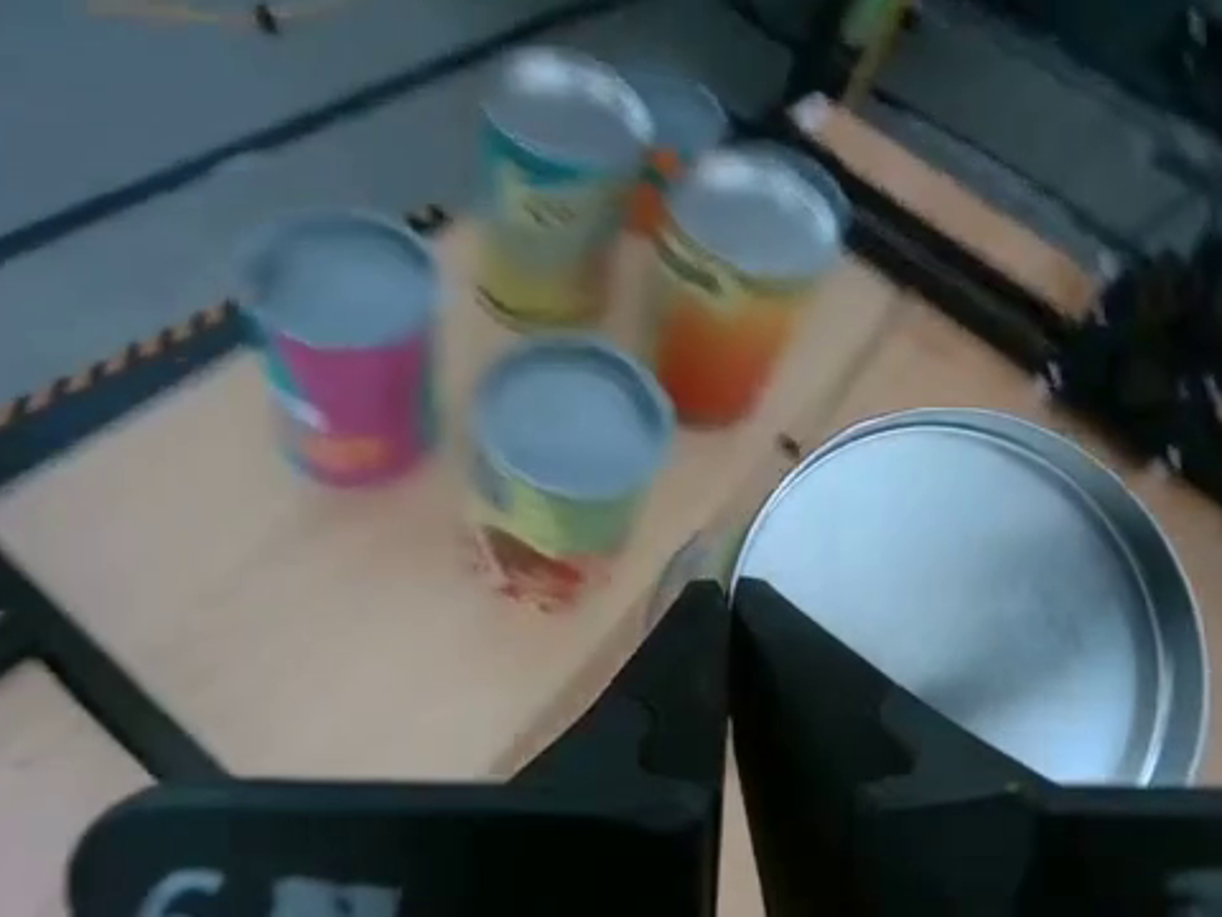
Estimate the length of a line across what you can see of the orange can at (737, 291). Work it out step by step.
Physical span ≈ 6.3 cm
Endpoints: (657, 246), (797, 325)
Span in pixels = √((797 - 657)² + (325 - 246)²) = 161 px
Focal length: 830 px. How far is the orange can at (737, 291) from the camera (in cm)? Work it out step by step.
Distance from the camera = focal length · physical span / span in pixels = 830 · 6.3 / 161 = 32.5 cm
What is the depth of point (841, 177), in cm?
75.0
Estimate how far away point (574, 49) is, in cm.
238.2
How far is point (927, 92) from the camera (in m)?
2.68
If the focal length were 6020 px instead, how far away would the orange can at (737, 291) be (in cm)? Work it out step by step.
Distance from the camera = focal length · physical span / span in pixels = 6020 · 6.3 / 161 = 235.6 cm
